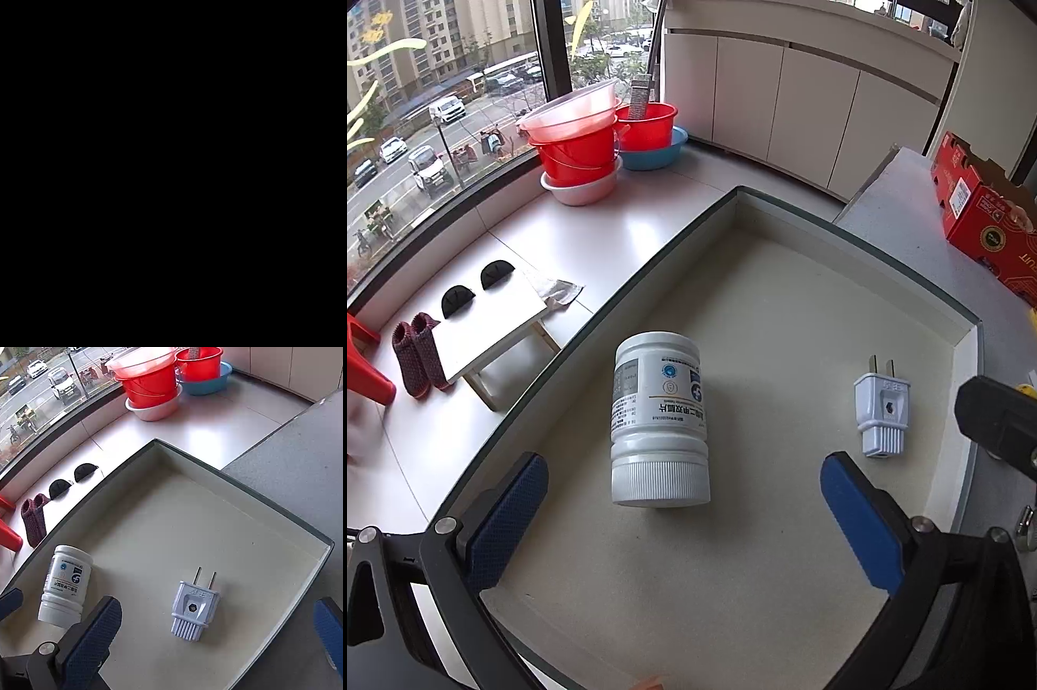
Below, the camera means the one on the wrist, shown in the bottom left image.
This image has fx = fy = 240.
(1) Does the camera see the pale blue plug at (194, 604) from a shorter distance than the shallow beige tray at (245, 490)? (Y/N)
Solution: Y
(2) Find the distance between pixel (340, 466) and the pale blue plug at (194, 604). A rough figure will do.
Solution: Roughly 22 centimetres in a straight line.
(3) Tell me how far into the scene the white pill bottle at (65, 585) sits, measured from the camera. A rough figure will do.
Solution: 18 centimetres or so.
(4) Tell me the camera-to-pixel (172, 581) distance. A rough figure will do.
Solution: I'd say 20 centimetres.
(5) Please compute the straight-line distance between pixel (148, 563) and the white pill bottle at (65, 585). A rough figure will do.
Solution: The distance is about 8 centimetres.
